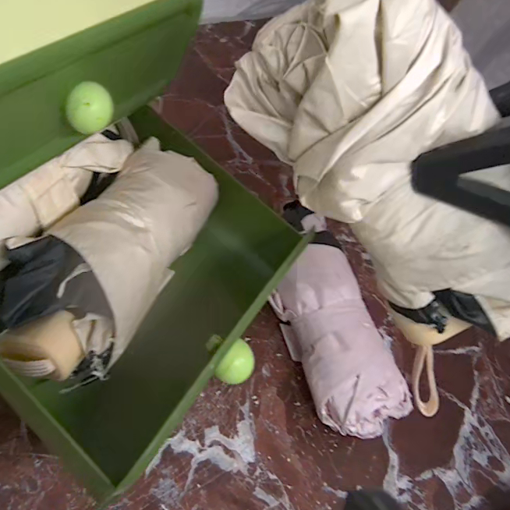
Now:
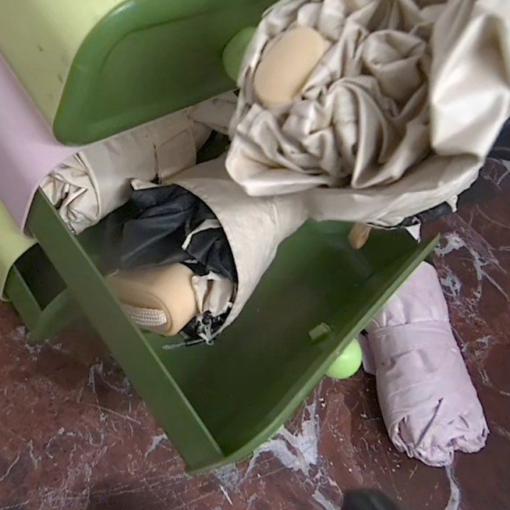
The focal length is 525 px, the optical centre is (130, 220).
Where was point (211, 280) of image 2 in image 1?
[93, 320]
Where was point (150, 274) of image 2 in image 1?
[33, 327]
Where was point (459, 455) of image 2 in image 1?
[393, 422]
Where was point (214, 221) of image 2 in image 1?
[84, 266]
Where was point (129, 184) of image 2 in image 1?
[4, 245]
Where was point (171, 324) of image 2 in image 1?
[60, 370]
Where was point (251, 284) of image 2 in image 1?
[136, 314]
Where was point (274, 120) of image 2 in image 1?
moved
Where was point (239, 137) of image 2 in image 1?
moved
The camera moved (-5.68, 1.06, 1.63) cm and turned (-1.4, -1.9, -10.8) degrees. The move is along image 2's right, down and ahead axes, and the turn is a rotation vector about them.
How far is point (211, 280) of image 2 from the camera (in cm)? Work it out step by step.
Same point in image 1: (93, 320)
Lens distortion: small, but non-square pixels can throw off triangulation
Depth ≈ 25.0 cm
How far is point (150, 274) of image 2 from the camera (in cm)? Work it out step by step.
Same point in image 1: (33, 327)
Lens distortion: small, but non-square pixels can throw off triangulation
Depth ≈ 24.6 cm
